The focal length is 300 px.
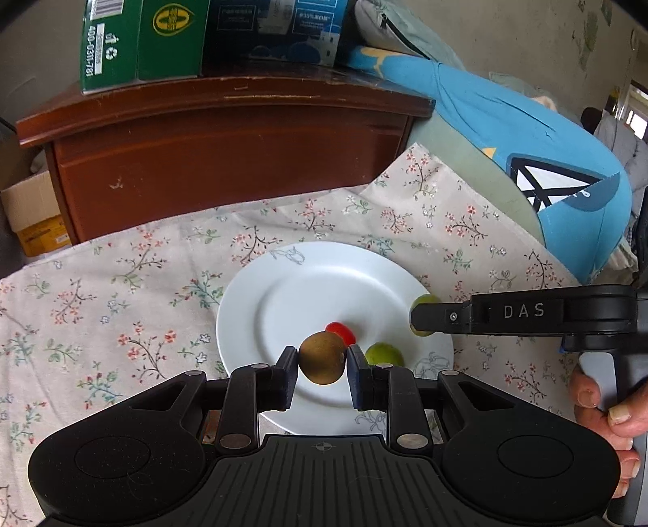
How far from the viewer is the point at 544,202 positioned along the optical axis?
26.1 centimetres

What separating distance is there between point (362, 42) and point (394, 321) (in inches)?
20.77

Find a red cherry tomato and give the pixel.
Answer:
[340, 332]

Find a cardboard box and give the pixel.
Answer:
(32, 211)

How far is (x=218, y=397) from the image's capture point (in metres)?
0.090

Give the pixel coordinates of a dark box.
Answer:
(275, 28)

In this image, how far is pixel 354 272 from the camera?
1.005ft

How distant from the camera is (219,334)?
0.715ft

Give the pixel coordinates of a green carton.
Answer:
(141, 41)

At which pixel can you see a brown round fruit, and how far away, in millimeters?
(321, 363), 138 millimeters

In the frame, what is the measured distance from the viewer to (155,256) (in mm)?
275

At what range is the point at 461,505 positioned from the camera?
3.9cm

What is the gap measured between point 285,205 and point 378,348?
0.229 meters

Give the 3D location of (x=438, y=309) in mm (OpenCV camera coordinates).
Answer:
(68, 17, 172)

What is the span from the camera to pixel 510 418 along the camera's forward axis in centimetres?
6.2

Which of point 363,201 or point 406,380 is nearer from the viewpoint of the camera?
point 406,380

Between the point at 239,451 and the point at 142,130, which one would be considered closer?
the point at 239,451

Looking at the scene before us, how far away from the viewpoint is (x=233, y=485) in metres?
0.046

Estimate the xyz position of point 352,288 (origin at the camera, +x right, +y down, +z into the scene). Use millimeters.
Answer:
(27, 8, 294)

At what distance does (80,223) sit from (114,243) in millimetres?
48

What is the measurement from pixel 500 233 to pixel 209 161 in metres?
0.338

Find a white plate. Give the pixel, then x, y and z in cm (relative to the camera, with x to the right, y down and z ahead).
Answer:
(283, 283), at (-3.9, 0.3, 27.8)
